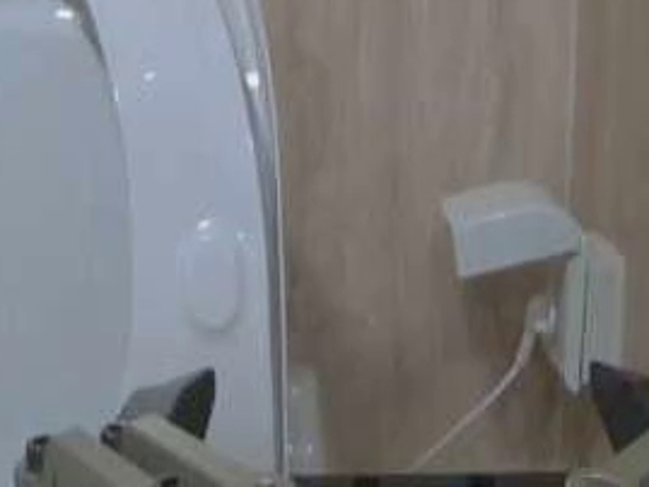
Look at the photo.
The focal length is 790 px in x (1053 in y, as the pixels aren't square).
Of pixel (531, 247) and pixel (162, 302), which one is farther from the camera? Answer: Pixel (531, 247) is further.
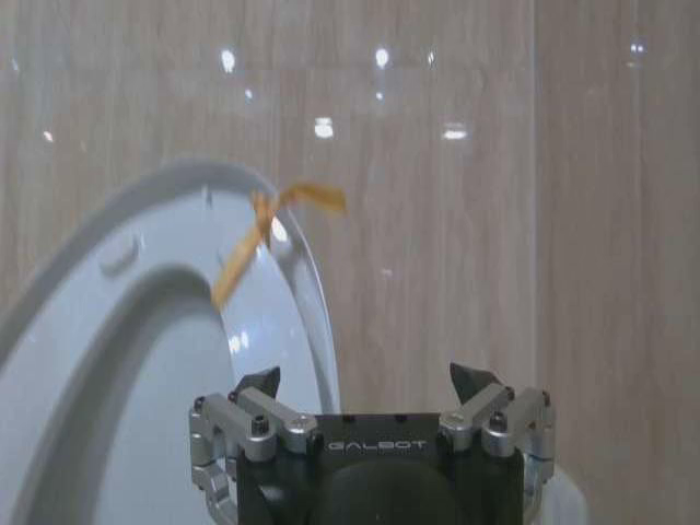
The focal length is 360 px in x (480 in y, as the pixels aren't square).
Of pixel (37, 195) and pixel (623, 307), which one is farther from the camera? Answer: Pixel (37, 195) is further.
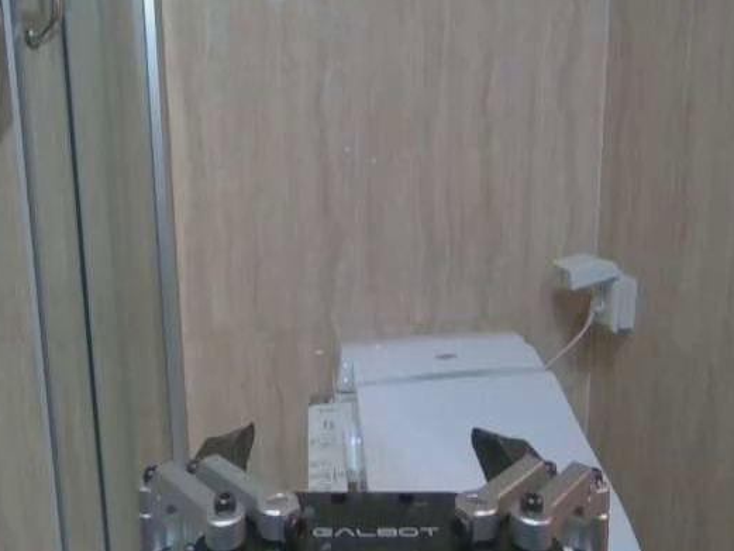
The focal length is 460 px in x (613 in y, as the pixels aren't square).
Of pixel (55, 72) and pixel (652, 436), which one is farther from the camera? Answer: Pixel (652, 436) is further.
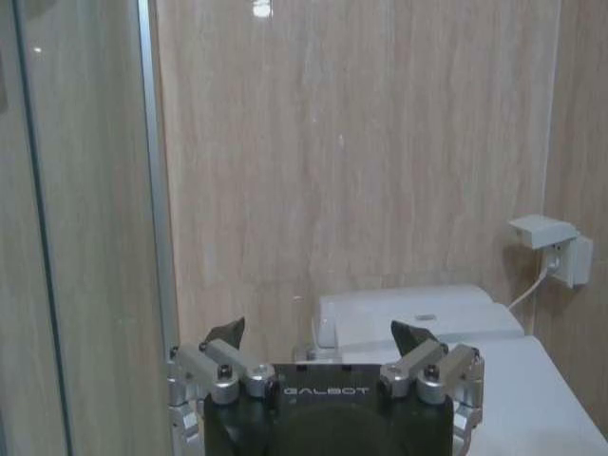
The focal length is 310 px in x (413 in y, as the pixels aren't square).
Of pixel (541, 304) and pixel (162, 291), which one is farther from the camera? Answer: Pixel (541, 304) is further.
